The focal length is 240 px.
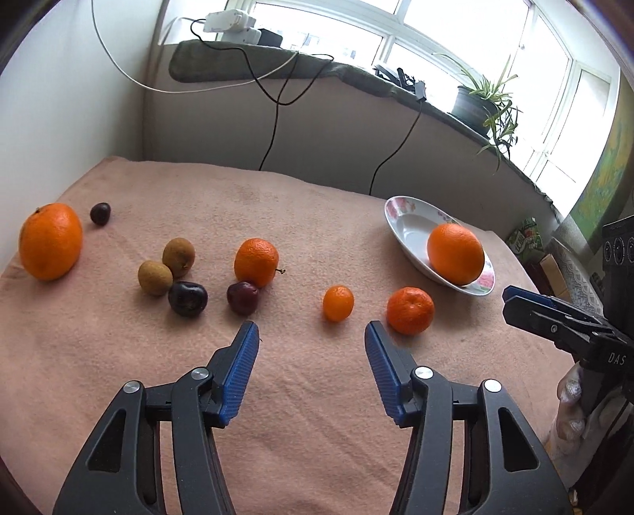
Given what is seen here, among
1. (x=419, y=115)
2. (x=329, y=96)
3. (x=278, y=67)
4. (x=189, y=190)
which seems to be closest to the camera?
(x=189, y=190)

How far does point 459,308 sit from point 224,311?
24.1cm

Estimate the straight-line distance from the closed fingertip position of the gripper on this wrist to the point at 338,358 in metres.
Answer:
0.05

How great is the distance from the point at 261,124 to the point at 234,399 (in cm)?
44.1

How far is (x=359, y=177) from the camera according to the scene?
0.49 metres

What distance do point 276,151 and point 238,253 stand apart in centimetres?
33.0

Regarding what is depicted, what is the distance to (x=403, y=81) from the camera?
1.461ft

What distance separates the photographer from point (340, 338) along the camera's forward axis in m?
0.18

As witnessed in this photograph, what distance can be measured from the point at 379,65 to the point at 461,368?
2.808ft

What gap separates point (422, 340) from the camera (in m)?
0.19

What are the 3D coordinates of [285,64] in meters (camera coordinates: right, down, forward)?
(-0.046, -0.343, 0.316)

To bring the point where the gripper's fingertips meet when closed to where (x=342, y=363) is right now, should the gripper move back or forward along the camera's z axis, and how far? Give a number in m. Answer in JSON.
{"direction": "forward", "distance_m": 0.028}

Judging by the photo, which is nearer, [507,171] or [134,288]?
[134,288]

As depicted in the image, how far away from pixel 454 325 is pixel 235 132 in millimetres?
459

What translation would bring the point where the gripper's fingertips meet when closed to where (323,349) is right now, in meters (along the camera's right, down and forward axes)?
(0.008, 0.026, 0.034)

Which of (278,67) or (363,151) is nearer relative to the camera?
(278,67)

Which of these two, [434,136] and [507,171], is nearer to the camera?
[434,136]

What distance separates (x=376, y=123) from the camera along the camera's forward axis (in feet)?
1.36

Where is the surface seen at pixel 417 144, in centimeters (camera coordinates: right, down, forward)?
(23.0, -26.1, 45.4)

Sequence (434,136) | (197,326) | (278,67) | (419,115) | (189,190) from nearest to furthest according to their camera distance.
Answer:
(197,326), (189,190), (278,67), (419,115), (434,136)

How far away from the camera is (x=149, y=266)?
14.4 centimetres

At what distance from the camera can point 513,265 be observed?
15.50 inches

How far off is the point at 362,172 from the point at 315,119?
155mm

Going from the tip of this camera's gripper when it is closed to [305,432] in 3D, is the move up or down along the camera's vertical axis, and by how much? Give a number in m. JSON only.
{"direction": "down", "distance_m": 0.064}

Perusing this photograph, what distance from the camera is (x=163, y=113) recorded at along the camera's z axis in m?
0.34

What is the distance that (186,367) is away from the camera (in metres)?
0.12

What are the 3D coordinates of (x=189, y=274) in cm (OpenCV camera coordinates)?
(-9.9, 0.9, 17.8)
